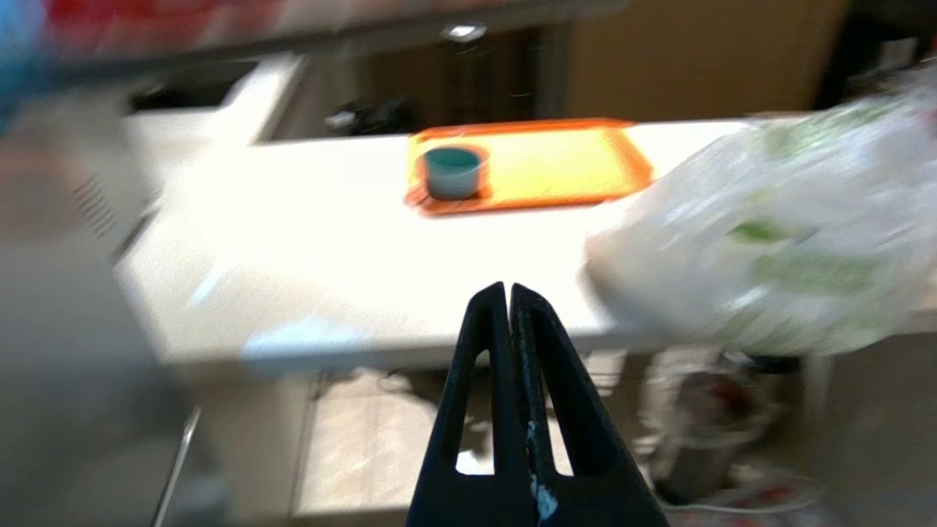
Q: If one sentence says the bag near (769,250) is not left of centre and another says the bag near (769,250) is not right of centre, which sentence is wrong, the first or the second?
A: The second.
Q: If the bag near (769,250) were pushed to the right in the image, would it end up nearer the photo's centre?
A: No.
